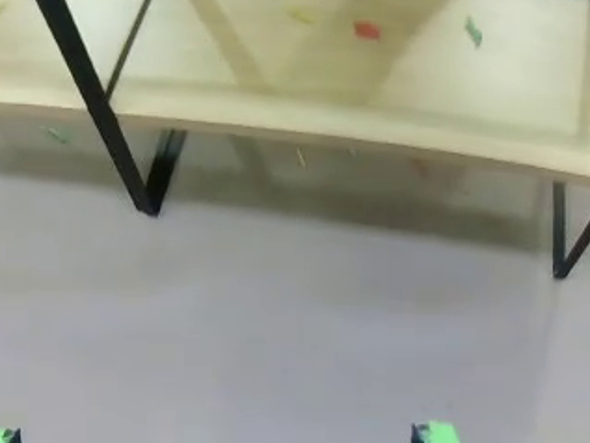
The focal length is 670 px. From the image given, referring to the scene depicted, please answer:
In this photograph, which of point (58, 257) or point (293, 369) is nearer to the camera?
point (293, 369)

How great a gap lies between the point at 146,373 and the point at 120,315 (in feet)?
0.206

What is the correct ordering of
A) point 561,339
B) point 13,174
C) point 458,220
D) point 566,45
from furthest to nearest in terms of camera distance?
point 13,174, point 458,220, point 561,339, point 566,45

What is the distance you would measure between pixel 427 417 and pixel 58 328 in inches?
13.56

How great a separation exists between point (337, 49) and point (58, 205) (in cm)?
33.1

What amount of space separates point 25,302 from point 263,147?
28.3cm

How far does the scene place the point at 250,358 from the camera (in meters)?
0.575

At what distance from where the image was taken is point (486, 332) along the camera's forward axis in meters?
0.575

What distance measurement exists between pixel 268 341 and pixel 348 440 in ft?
0.367

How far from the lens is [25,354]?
583mm

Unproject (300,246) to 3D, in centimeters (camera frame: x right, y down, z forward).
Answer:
(0.5, 2.3, 62.3)

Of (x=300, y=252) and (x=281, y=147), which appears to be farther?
(x=281, y=147)

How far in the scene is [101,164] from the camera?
680mm

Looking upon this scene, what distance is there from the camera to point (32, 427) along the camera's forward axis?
0.550 m

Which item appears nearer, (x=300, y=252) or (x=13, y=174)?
(x=300, y=252)

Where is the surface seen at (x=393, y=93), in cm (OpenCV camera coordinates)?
(7.6, -9.6, 50.0)

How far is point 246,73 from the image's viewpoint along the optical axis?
51.7 cm

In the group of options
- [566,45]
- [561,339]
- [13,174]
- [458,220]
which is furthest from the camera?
[13,174]

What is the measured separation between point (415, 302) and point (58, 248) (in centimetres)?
34.8

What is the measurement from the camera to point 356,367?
0.567 meters

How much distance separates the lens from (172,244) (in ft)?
2.070

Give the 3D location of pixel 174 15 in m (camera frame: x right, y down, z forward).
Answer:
(-0.101, -0.180, 0.558)

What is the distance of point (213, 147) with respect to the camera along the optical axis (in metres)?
0.681
